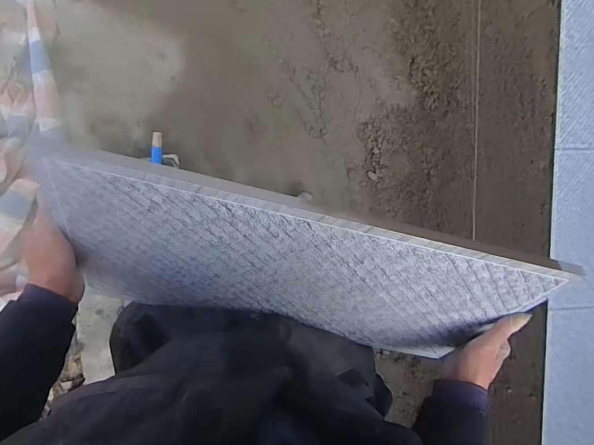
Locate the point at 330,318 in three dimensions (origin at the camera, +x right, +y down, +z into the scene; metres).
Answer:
(0.050, 0.146, 0.578)

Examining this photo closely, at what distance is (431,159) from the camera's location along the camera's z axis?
147.8cm

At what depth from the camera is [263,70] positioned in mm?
1422

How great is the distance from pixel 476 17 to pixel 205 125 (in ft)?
3.38

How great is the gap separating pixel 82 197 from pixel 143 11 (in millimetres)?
1294

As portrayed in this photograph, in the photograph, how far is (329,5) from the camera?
1431 mm

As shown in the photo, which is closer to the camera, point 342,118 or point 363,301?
point 363,301

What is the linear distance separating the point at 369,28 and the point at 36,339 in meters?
1.45

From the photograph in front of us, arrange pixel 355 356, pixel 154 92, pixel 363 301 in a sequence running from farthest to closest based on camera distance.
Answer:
pixel 154 92, pixel 355 356, pixel 363 301

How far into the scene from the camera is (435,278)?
1.534 feet

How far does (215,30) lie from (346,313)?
121.8cm

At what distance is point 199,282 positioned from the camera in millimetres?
518

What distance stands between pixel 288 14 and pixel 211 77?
380 mm

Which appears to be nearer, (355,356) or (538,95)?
(355,356)

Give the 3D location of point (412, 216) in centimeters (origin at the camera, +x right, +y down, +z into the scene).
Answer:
(44.9, -2.0, 151.0)

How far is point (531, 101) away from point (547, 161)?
0.756ft

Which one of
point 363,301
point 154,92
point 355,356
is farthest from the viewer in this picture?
point 154,92

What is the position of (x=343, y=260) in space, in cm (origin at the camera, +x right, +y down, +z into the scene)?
(5.5, 4.5, 45.0)

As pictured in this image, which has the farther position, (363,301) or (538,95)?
(538,95)

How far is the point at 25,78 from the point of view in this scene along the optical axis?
4.403ft

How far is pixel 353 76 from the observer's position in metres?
1.46

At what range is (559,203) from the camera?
4.879ft

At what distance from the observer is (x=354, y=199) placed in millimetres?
1515
